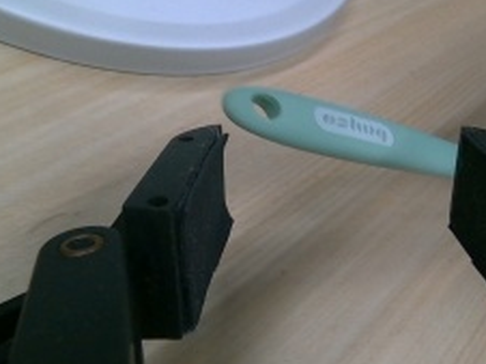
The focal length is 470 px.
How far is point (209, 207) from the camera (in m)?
0.087
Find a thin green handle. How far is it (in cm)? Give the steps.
Position in the image: (310, 126)
Edge pixels: (333, 156), (346, 108)
Apparent size = sqrt((346 - 333)**2 + (156 - 108)**2) = 50 px
Physical size ~ 1.2 cm
Distance = focal length * physical size / apparent size = 470 * 1.2 / 50 = 11.3 cm
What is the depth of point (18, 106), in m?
0.123
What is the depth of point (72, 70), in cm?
13.5
